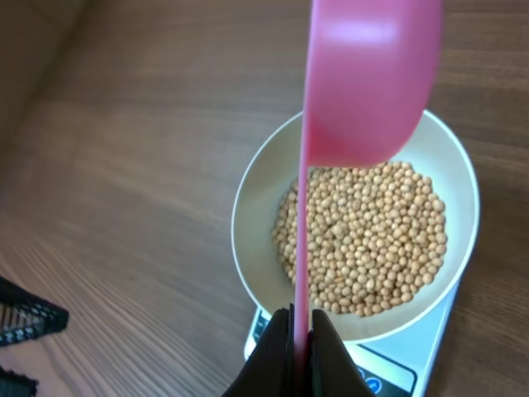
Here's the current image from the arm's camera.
The bowl near (435, 152): how far in front of the fingers, along the direction the hand points (centimeters)? Roughly 16.7 cm.
The pink scoop near (375, 24): how far in front of the fingers, along the direction the hand points (centimeters)? Roughly 3.6 cm.
The scale near (392, 359): how far in front of the fingers, along the direction the hand points (centimeters)? Roughly 12.3 cm.
Tell me whether the bowl near (435, 152) sits left of the fingers. Nope.
